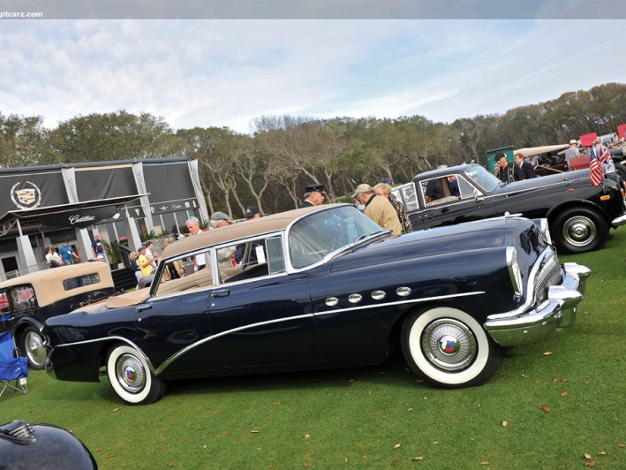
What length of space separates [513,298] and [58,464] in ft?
10.3

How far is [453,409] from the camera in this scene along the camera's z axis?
12.9 ft

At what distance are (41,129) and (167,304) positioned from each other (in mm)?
43950

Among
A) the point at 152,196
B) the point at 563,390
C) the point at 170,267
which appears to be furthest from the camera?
the point at 152,196

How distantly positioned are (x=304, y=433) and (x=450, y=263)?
5.80 feet

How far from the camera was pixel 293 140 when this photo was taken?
55911 millimetres

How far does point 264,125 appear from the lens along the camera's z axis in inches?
2266

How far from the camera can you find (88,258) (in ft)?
93.9

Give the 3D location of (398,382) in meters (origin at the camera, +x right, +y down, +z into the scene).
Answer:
(0.76, 1.32, 4.69)

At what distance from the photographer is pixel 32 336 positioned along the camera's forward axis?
32.9 feet

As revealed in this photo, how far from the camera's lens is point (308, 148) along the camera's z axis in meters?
56.3

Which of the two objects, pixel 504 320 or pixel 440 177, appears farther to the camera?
pixel 440 177

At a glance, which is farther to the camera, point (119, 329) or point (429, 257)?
point (119, 329)

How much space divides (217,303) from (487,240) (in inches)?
100

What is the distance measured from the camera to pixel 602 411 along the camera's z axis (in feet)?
11.4

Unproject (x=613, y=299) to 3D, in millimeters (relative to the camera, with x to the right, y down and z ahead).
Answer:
(3328, 719, 5875)

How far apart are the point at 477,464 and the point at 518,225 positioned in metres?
2.22

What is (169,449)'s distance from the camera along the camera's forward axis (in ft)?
14.6

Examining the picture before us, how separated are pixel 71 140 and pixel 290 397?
4779cm

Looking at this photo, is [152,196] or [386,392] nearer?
[386,392]

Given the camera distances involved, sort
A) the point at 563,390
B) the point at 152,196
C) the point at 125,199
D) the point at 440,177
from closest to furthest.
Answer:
1. the point at 563,390
2. the point at 440,177
3. the point at 125,199
4. the point at 152,196

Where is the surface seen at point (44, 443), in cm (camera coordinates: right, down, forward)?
(-132, 102, 256)

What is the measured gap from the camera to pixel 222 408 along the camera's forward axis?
5119mm
